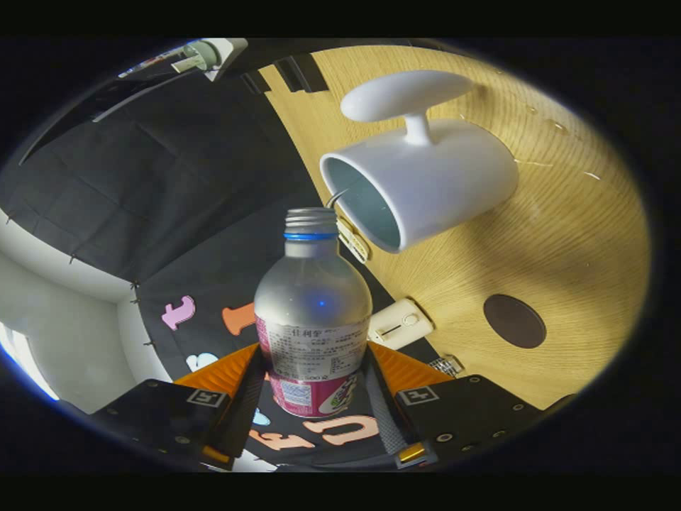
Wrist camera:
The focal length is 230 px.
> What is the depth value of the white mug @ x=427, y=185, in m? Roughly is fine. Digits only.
0.09
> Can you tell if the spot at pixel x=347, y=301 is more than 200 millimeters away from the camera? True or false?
false
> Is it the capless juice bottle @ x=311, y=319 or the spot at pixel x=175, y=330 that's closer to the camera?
capless juice bottle @ x=311, y=319
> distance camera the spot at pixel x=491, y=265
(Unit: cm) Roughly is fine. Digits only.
19
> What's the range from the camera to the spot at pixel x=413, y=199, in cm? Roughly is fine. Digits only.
9
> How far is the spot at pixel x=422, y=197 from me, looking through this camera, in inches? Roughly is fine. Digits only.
4
